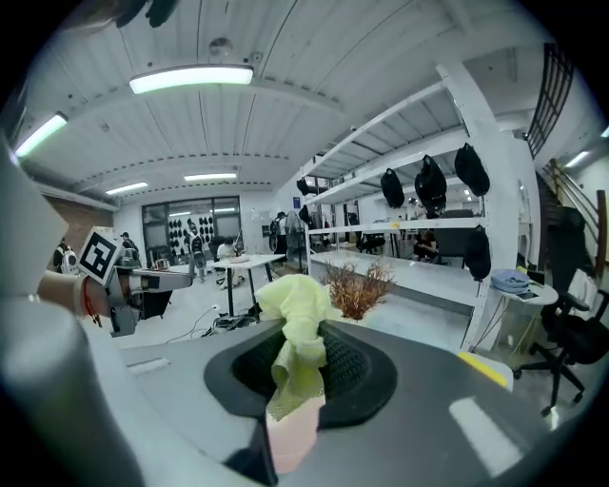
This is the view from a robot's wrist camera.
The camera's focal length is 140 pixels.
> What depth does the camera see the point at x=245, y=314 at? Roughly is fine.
1.6 m.
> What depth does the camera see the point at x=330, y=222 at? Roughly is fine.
6.2 m.
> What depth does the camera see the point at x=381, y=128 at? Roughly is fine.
0.9 m.
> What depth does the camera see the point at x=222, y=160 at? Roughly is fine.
2.6 m.
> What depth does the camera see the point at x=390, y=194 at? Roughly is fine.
0.8 m.
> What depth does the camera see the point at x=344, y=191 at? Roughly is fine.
1.5 m.
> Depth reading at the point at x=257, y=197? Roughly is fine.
4.3 m.
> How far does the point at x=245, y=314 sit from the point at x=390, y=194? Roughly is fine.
1.9 m.
